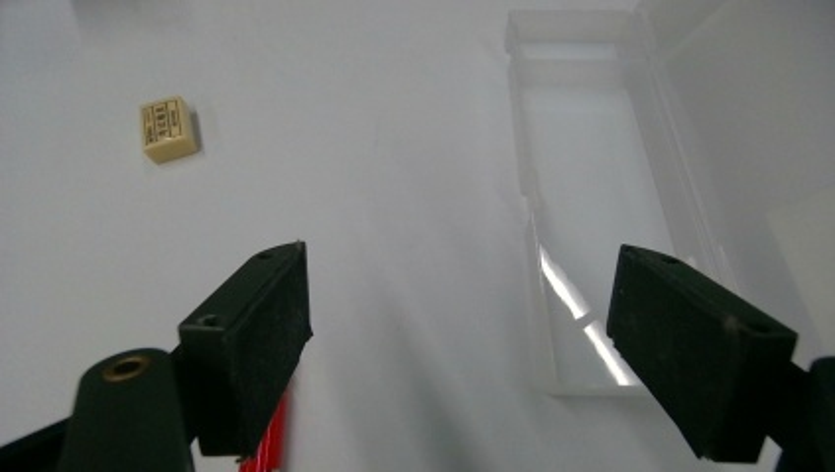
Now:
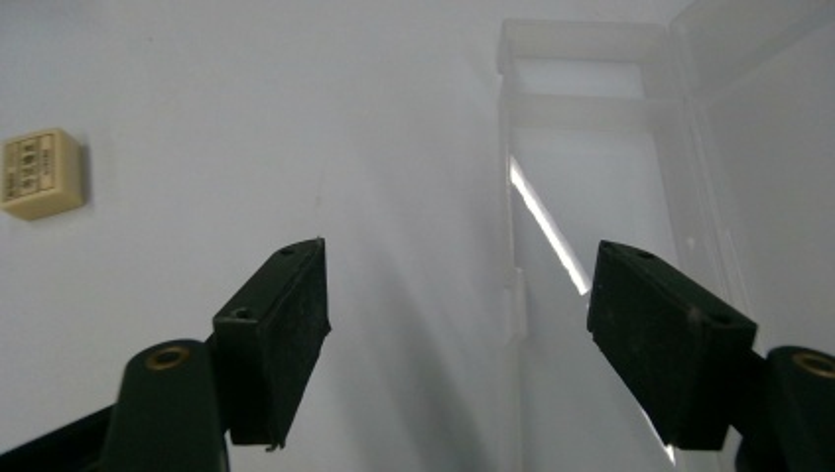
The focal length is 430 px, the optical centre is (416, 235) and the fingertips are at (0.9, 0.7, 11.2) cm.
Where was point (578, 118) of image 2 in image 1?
[569, 80]
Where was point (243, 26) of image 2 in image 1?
[306, 25]
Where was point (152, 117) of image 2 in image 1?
[244, 91]
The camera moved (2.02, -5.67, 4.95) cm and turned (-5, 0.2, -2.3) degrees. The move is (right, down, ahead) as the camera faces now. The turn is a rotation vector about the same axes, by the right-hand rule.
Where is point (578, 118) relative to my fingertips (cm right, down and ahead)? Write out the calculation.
In image 1: (569, 80)
Lens distortion: small
Corrected for the turn = (569, 80) rotated by (5, -0.2, 2.3) degrees = (580, 43)
Parallax in y = 43 - 118 = -75 px
Pixels from centre = 43 - 235 = -192 px
Depth = (focal length * move down - pixels from centre * move ahead) / parallax = (430 * (-5.67) - (-192) * 4.95) / (-75) = (-2438.1 - (-950.4)) / (-75) = -1487.7 / (-75) = 19.8 cm
Right of the camera = (x - centre x) * depth / focal length = (578 - 416) * 19.8 / 430 = 7.5 cm
Down from the camera = (y - centre y) * depth / focal length = (118 - 235) * 19.8 / 430 = -5.4 cm
From the fingertips = (right, down, depth) - fingertips = (7.5, -5.4, 19.8) - (0.9, 0.7, 11.2) = (6.6, -6.1, 8.6) cm
Between the fingers? no
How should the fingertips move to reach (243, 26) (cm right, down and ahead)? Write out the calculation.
In image 1: (306, 25)
Lens distortion: small
Corrected for the turn = (306, 25) rotated by (5, -0.2, 2.3) degrees = (309, -28)
Parallax in x = 309 - 243 = 66 px
Pixels from centre = 309 - 416 = -107 px
Depth = (focal length * move right - pixels from centre * move ahead) / parallax = (430 * 2.02 - (-107) * 4.95) / 66 = (868.6 - (-529.65)) / 66 = 1398.25 / 66 = 21.2 cm
Right of the camera: about -8.7 cm
Down from the camera: about -10.4 cm
From the fingertips = (right, down, depth) - fingertips = (-8.7, -10.4, 21.2) - (0.9, 0.7, 11.2) = (-9.6, -11.1, 10.0) cm
Between the fingers? no
